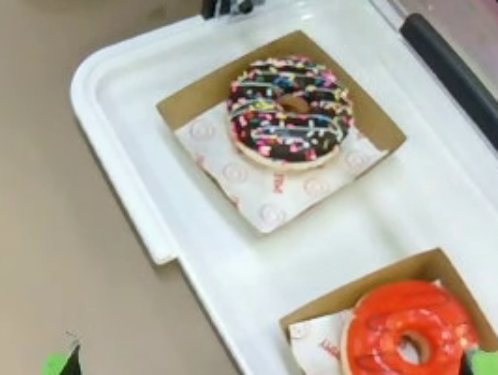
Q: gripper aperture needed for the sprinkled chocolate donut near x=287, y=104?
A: Around 9.1 centimeters.
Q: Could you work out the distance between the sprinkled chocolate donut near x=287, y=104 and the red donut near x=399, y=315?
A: Around 17.4 centimeters.
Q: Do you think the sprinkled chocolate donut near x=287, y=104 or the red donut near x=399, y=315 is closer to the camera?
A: The red donut.
